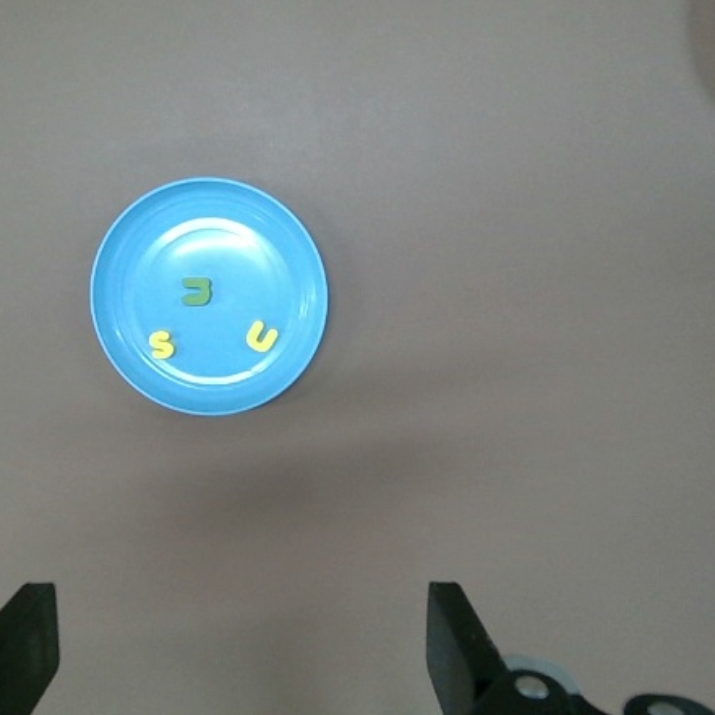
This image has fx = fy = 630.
### Estimate the blue plate's real width, not how big it looks in the image. (in inches)
About 7.8 inches.

### Work out how far the blue plate is from the camera's viewpoint. (in inches)
About 21.2 inches.

